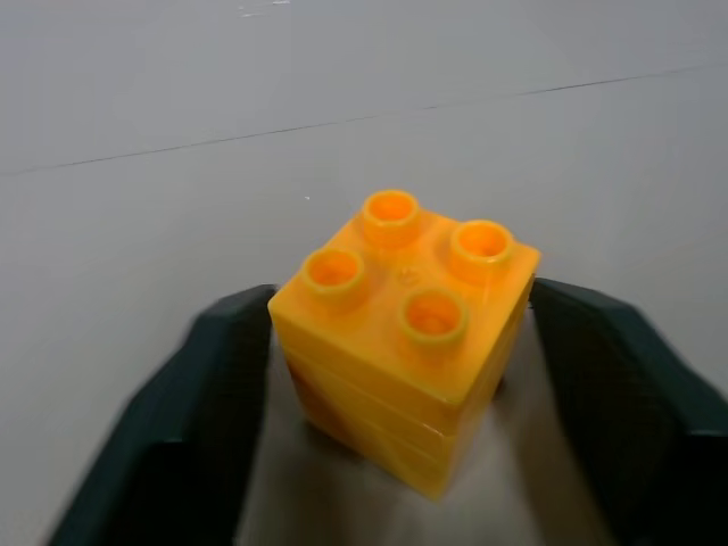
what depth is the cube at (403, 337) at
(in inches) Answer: 2.7
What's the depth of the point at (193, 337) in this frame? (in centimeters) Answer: 7.5
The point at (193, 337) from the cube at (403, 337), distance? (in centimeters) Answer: 3.5
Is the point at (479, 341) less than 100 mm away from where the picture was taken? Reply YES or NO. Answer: YES
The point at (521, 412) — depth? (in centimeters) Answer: 9.5
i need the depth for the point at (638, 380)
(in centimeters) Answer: 6.4
